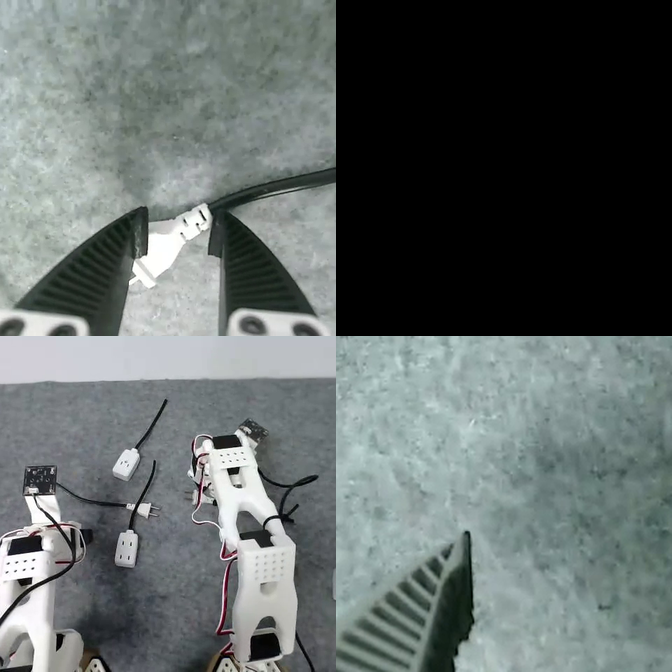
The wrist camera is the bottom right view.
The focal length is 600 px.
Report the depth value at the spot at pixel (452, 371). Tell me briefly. 16.5 cm.
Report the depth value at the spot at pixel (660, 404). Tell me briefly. 16.2 cm.
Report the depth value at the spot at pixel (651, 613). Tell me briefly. 16.4 cm.
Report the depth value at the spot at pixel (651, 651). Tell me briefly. 16.5 cm.
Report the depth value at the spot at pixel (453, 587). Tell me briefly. 11.1 cm.
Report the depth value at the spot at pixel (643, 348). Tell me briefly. 16.2 cm.
